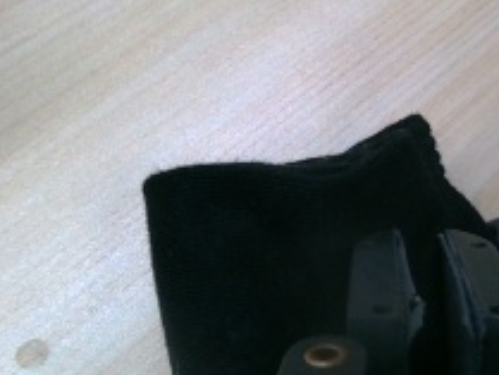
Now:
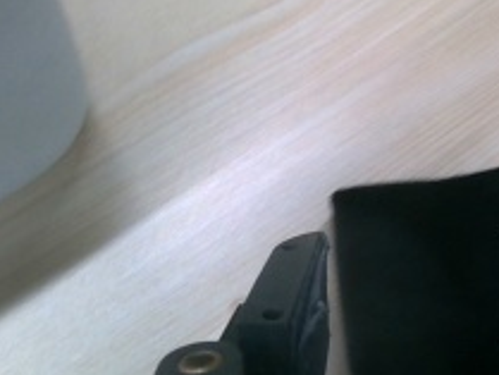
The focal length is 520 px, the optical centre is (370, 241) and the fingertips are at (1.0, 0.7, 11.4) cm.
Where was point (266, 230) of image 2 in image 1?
[69, 242]
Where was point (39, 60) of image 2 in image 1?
out of view
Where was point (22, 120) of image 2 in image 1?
out of view
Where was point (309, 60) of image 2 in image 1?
[126, 2]
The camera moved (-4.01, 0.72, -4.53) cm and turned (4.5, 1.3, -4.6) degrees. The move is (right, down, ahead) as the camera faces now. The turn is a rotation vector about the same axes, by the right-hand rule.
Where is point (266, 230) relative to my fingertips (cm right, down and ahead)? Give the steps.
Match in image 1: (69, 242)
Lens distortion: small
With the camera's turn undone = (69, 242) rotated by (-4.5, -1.3, 4.6) degrees = (52, 258)
Shift in x = 52 - 266 = -214 px
Pixels from centre = 52 - 370 = -318 px
Depth = (focal length · move right - pixels from centre · move ahead) / shift = (520 · (-4.01) - (-318) · (-4.53)) / (-214) = (-2085.2 - 1440.54) / (-214) = -3525.74 / (-214) = 16.5 cm
Right of the camera = (x - centre x) · depth / focal length = (266 - 370) · 16.5 / 520 = -3.3 cm
Down from the camera = (y - centre y) · depth / focal length = (230 - 241) · 16.5 / 520 = -0.3 cm
From the fingertips = (right, down, depth) - fingertips = (-3.3, -0.3, 16.5) - (1.0, 0.7, 11.4) = (-4.3, -1.0, 5.1) cm
Would the fingertips close on that exact spot? no
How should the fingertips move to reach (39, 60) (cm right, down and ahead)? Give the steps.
Match in image 1: out of view, so can't triangulate
Depth by eye ≈ 10.7 cm
Right of the camera = (x - centre x) · depth / focal length = (39 - 370) · 10.7 / 520 = -6.8 cm
Down from the camera = (y - centre y) · depth / focal length = (60 - 241) · 10.7 / 520 = -3.7 cm
From the fingertips = (right, down, depth) - fingertips = (-6.8, -3.7, 10.7) - (1.0, 0.7, 11.4) = (-7.8, -4.4, -0.7) cm
Would the fingertips close on that exact spot? no
